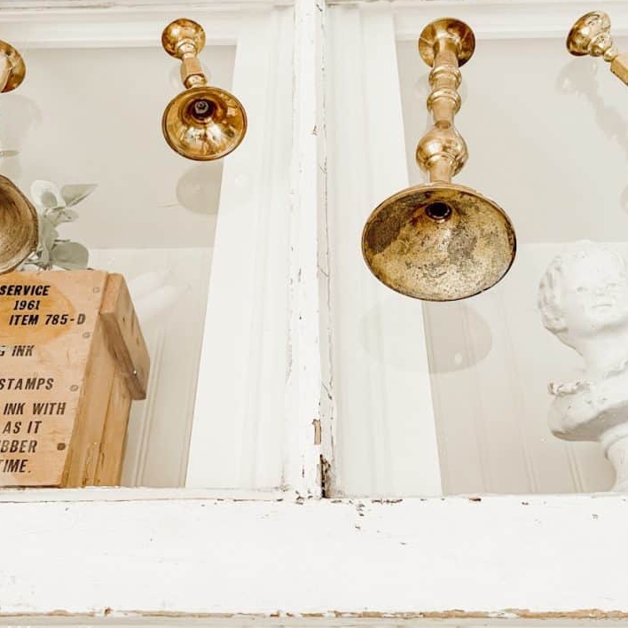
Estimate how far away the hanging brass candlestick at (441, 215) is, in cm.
64.6
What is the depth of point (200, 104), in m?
0.804
